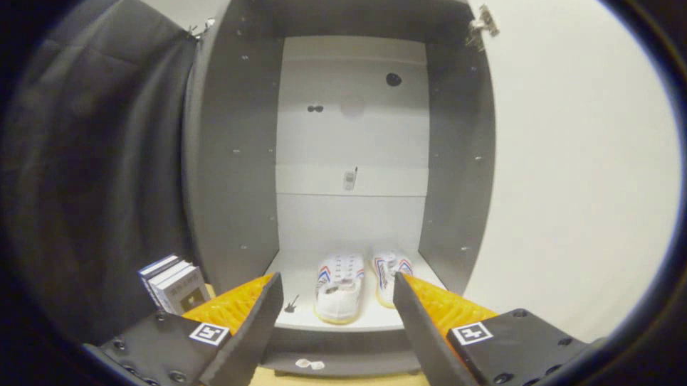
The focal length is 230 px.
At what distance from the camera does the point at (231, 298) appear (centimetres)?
11 centimetres

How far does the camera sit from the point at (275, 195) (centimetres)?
54 centimetres

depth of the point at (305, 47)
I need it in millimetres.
479 millimetres

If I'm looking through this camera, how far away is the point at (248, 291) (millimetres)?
118 millimetres

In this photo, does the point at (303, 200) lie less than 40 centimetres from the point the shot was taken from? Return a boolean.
False

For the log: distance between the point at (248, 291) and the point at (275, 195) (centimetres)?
43 centimetres

